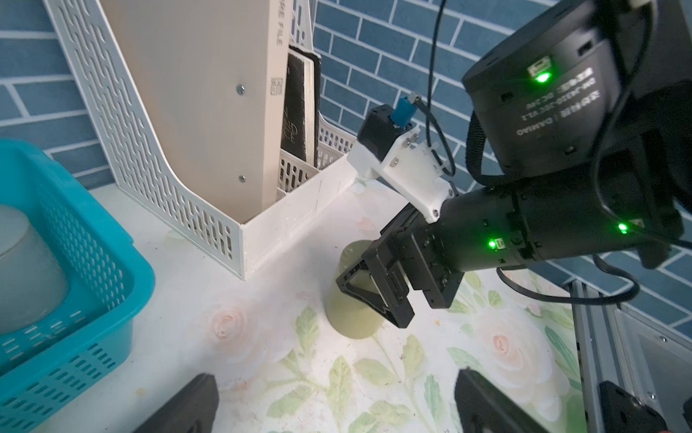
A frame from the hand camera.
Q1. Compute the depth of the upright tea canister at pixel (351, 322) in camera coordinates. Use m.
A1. Around 0.280 m.

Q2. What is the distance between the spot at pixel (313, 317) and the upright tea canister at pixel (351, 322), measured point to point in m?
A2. Around 0.056 m.

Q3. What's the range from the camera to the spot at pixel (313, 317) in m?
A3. Around 0.311 m.

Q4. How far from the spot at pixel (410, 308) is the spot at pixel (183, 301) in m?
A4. Around 0.258 m.

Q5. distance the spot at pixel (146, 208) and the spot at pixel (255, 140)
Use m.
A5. Around 0.235 m.

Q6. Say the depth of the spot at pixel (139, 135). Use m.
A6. Around 0.284 m.

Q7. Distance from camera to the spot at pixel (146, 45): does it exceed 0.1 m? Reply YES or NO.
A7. YES.

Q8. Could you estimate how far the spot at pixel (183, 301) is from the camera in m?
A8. Around 0.283 m.

